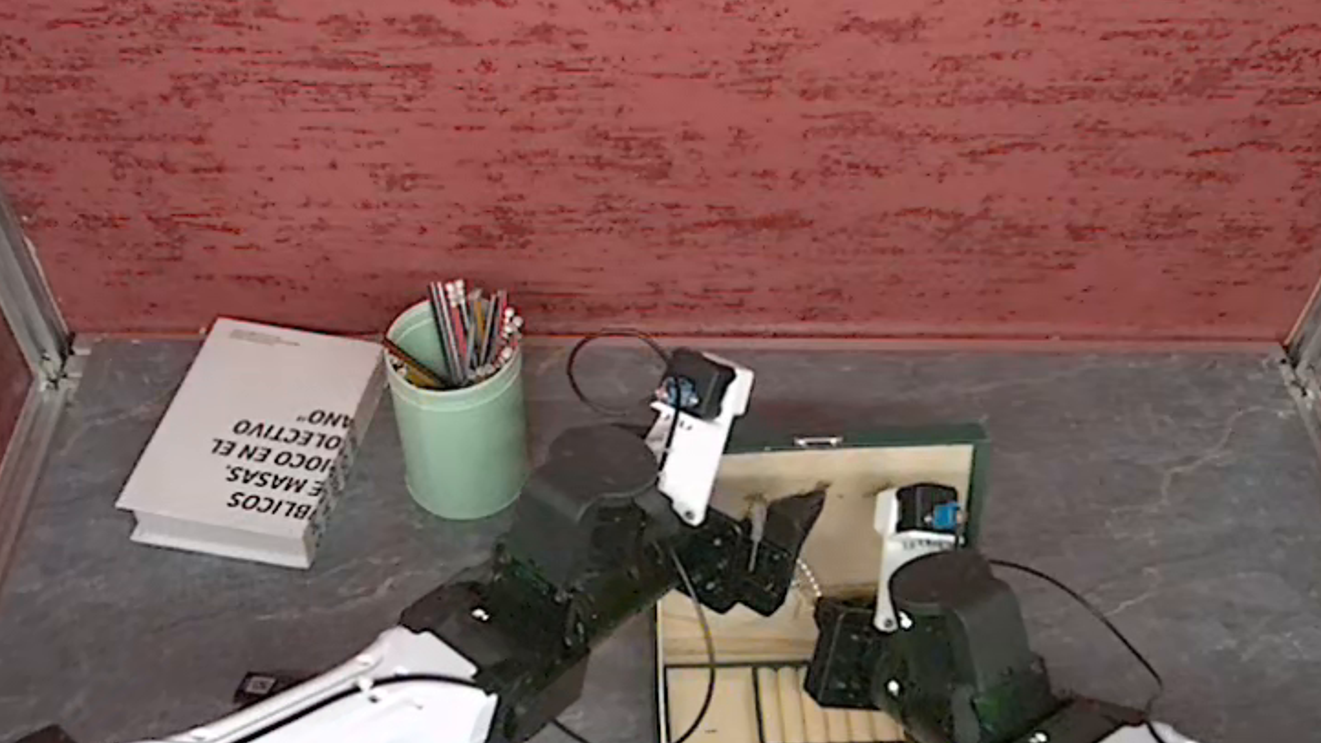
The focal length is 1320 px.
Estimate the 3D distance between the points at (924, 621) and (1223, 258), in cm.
67.4
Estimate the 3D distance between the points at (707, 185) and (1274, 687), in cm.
60.4
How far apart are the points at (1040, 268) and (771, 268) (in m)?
0.25
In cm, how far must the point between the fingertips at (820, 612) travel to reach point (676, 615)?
10.8
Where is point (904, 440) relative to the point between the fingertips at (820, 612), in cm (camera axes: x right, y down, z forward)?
5.2, -11.9, -3.2
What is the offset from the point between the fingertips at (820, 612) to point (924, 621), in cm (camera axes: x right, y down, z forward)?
2.4, -1.8, -21.3
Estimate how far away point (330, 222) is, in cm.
116.8
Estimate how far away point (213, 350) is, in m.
1.17
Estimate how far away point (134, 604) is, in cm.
105.7
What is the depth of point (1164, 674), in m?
1.02
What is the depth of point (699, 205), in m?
1.15
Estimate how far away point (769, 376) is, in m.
1.22
